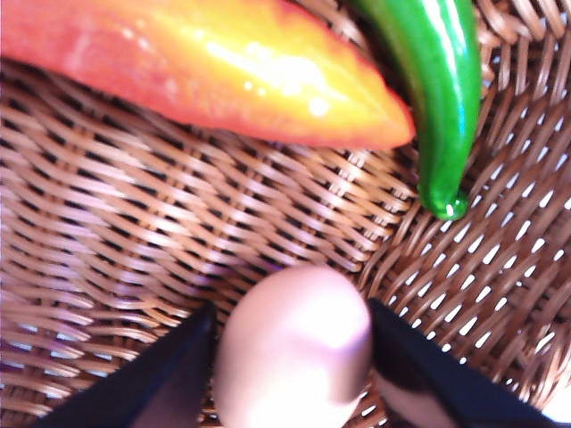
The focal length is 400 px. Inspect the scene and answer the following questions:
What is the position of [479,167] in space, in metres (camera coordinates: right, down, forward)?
(0.054, -0.014, 0.121)

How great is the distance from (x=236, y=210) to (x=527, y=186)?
0.082 metres

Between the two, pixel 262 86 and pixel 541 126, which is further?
pixel 541 126

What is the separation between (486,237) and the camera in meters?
0.116

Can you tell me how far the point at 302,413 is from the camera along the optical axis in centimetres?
9.1

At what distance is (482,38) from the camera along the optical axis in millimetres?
113

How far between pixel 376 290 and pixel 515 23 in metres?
0.086

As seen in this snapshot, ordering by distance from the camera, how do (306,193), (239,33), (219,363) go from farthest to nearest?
(306,193)
(219,363)
(239,33)

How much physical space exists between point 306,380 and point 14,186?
9.0 cm

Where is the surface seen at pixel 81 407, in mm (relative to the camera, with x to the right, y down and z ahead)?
(-38, 34, 71)

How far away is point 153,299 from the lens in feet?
0.431

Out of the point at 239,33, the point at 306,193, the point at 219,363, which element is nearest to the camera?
the point at 239,33

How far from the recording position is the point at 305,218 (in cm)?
12.6

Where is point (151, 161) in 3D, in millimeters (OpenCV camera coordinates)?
(-40, -14, 110)

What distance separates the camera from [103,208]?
0.374 ft

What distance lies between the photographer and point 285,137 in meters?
0.092

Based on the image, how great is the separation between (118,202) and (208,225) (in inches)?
1.02

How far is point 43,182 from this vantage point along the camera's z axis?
0.107 m

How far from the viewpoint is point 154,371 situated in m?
0.084

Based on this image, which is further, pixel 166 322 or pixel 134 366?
pixel 166 322

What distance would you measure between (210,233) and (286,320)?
4.1 centimetres

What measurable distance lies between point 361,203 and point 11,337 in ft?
0.354
